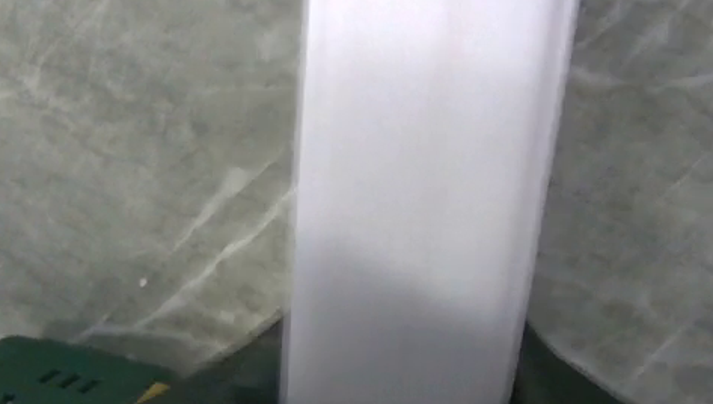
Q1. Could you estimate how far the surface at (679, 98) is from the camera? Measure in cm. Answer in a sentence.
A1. It's roughly 13.4 centimetres from the lens.

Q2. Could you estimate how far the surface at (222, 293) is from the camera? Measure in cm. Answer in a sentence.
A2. It's roughly 19.1 centimetres from the lens.

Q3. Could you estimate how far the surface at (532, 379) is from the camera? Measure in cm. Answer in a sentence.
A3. It's roughly 9.0 centimetres from the lens.

